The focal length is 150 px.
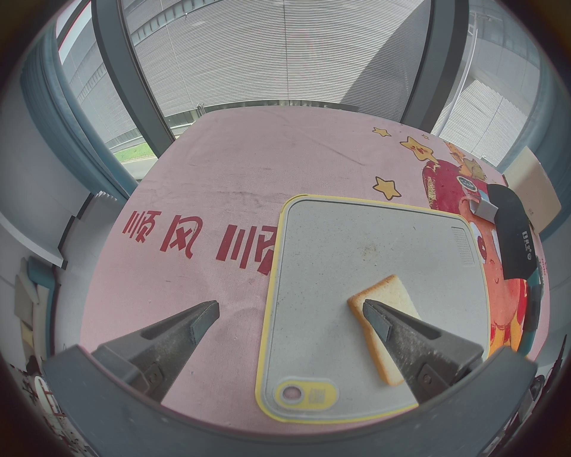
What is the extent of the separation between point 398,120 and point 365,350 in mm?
909

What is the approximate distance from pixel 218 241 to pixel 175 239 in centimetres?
5.5

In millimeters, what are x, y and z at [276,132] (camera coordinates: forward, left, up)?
(237, 15, 163)

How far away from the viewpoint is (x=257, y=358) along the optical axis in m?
0.094

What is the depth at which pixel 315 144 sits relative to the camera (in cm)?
21.4

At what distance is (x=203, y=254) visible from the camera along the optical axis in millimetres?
138

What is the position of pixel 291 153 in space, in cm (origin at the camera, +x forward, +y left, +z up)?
(20.4, -0.8, 10.5)

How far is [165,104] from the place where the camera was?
636mm

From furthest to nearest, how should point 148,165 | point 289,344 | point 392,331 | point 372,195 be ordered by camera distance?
point 148,165, point 372,195, point 289,344, point 392,331

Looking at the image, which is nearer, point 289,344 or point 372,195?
point 289,344

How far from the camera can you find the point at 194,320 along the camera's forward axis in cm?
7.0

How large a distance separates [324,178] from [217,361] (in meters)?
0.212

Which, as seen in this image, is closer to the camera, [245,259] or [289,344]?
[289,344]

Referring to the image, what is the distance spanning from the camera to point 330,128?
23.9cm

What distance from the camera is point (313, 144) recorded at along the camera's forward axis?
0.214m

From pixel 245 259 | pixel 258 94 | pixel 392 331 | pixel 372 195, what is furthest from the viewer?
pixel 258 94

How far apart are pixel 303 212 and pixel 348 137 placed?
17.7 centimetres

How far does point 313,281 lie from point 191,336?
9.2 centimetres

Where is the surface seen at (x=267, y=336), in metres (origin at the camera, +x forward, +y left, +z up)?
(0.100, 0.013, -0.080)

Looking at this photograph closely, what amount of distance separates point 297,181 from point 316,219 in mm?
56

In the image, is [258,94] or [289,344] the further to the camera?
[258,94]

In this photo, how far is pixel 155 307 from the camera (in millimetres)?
113

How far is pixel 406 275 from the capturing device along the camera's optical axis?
0.114 m
